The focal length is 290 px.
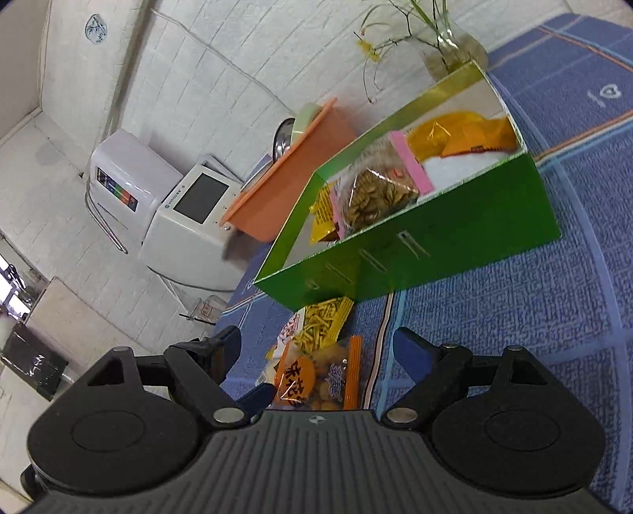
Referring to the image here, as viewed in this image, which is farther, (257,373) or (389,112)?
(389,112)

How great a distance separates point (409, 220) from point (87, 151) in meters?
1.343

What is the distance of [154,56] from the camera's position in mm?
568

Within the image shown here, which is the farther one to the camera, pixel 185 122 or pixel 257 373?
pixel 185 122

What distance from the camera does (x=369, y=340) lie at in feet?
0.733

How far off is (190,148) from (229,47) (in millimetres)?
359

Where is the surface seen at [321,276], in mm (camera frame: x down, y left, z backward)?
(16, -4, -247)

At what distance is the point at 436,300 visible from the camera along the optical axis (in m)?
0.195

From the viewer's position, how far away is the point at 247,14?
45.8cm

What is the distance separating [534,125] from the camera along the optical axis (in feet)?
0.662

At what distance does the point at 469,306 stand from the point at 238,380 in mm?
297

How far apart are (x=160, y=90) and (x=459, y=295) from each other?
0.875 m

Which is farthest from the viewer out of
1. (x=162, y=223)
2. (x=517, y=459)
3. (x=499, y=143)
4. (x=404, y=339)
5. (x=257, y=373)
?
(x=162, y=223)

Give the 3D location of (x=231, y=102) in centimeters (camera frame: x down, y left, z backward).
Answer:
(-39.0, 21.4, -64.9)

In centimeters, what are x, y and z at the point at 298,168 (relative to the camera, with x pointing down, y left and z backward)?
(-13.8, 2.8, -44.6)

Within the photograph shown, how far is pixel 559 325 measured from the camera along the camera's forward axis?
0.362ft

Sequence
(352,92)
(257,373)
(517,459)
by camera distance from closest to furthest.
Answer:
(517,459)
(257,373)
(352,92)

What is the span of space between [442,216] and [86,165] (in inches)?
52.83

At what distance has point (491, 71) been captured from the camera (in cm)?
33.5

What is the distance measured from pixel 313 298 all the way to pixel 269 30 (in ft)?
1.852

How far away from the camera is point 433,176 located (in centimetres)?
17.7

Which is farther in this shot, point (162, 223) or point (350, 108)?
point (162, 223)

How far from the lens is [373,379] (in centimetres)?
19.4
